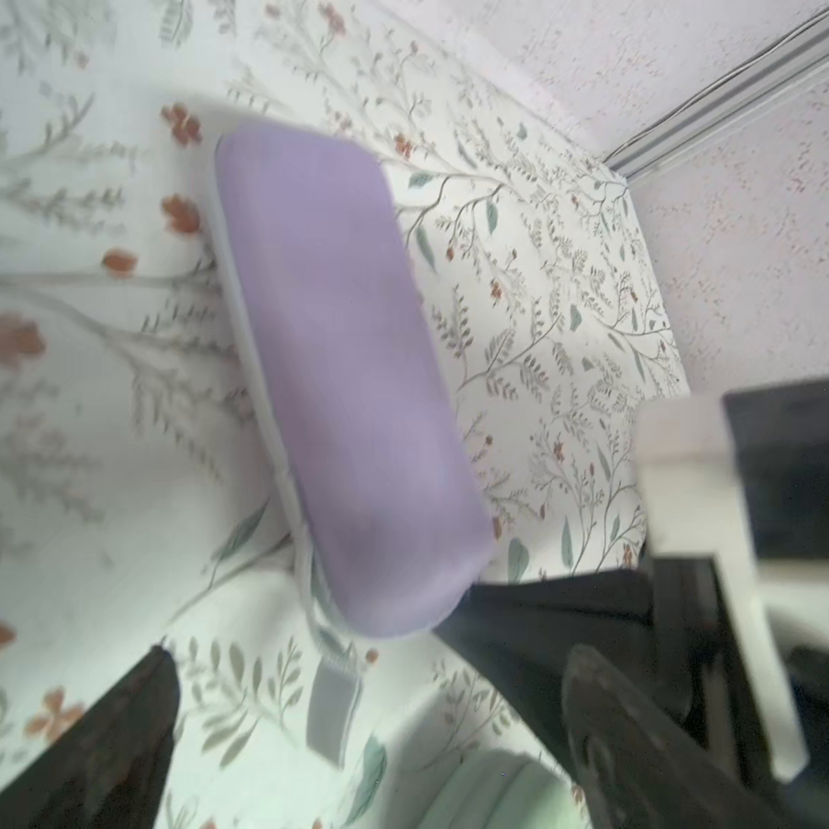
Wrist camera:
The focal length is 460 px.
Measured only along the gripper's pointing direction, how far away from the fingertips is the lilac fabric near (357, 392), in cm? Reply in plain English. The along-axis distance from the fingertips to the lilac fabric works out to 8.1 cm.
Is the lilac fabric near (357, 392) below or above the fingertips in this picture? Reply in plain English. The lilac fabric near (357, 392) appears above the fingertips in the picture.
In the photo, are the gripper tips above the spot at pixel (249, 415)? No.
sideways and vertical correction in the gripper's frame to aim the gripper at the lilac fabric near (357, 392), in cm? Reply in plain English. The alignment correction needed for the lilac fabric near (357, 392) in the end effector's frame is 0.9 cm to the left and 2.2 cm up.
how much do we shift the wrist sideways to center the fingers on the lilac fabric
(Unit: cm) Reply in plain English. The TCP must translate sideways to align with the lilac fabric, by 0.9 cm to the left.
